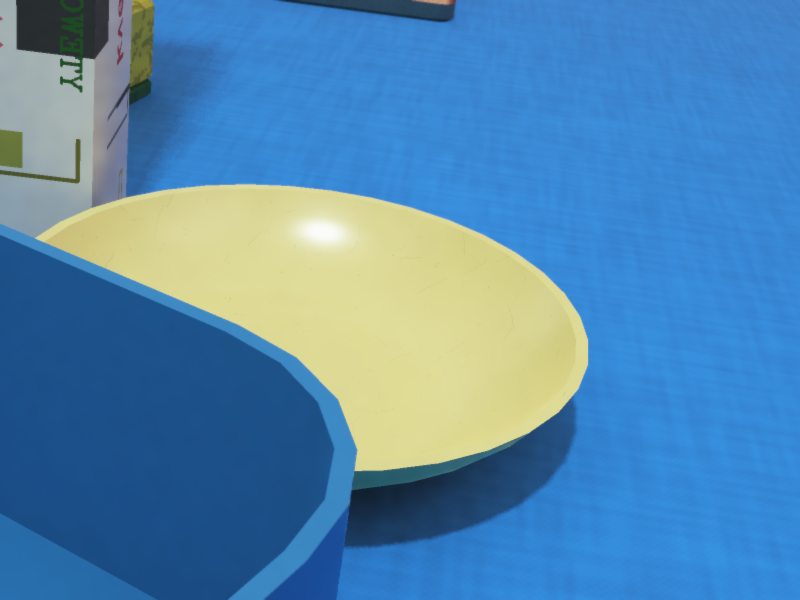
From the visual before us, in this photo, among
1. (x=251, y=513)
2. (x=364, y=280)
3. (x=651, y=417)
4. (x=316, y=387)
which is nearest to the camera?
(x=316, y=387)

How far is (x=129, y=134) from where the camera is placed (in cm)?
46.0

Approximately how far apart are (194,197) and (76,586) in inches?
5.58

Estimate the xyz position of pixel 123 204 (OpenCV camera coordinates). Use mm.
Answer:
(-75, -26, 342)

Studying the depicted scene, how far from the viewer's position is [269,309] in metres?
0.347

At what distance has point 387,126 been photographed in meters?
0.504

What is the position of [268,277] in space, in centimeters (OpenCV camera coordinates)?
(-3.7, -0.6, 35.6)

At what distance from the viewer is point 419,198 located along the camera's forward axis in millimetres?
442

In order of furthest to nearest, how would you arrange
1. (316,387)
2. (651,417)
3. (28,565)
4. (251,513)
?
1. (651,417)
2. (28,565)
3. (251,513)
4. (316,387)

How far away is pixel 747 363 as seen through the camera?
0.365 metres

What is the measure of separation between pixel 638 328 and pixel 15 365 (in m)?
0.199

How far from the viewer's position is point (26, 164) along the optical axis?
0.334 metres

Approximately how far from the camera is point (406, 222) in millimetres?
363

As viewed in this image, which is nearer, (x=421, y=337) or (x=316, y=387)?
(x=316, y=387)

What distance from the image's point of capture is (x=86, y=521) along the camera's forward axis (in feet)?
0.800

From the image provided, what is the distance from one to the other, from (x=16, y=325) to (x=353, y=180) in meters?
0.227

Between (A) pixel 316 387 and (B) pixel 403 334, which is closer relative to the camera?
(A) pixel 316 387

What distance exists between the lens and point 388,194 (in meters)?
0.442

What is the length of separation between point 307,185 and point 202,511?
228 millimetres

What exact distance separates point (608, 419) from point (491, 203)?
138mm

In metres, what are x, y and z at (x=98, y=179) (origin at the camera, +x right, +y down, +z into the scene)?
(-0.083, -0.033, 0.345)
